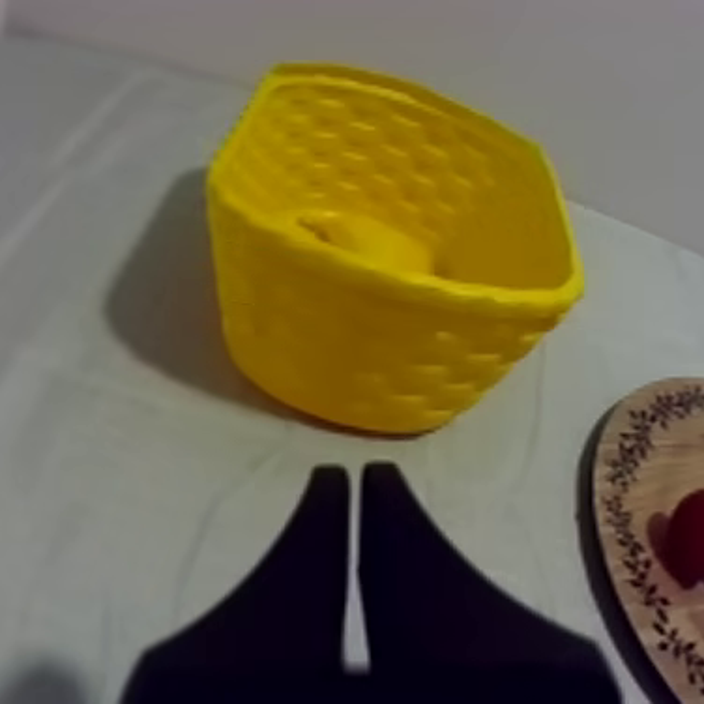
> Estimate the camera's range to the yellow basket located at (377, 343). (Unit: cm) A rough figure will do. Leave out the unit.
34
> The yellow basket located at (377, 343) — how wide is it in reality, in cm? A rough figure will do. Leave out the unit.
18
